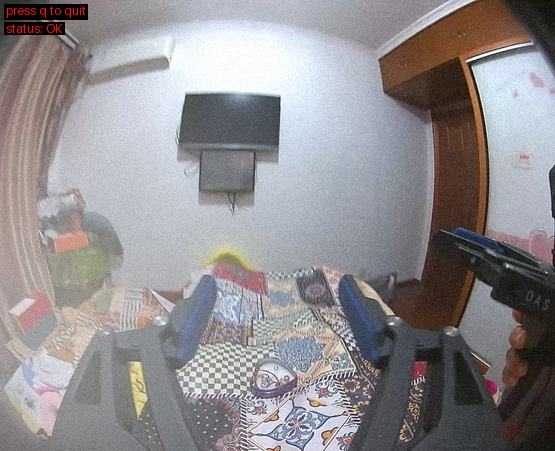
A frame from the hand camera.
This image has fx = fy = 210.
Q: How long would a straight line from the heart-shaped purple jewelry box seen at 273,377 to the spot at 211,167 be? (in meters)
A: 1.34 m
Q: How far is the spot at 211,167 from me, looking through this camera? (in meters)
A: 1.40 m
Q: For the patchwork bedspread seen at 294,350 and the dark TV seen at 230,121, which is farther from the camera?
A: the dark TV
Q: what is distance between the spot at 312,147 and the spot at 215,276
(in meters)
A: 1.24 m
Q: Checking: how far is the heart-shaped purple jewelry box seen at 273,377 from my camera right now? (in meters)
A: 0.37 m
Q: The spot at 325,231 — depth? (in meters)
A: 1.73 m
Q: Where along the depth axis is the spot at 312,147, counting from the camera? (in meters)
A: 1.60 m
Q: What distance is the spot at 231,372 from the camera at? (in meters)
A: 0.39 m
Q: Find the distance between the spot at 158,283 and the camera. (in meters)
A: 1.50 m
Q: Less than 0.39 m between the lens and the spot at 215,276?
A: no
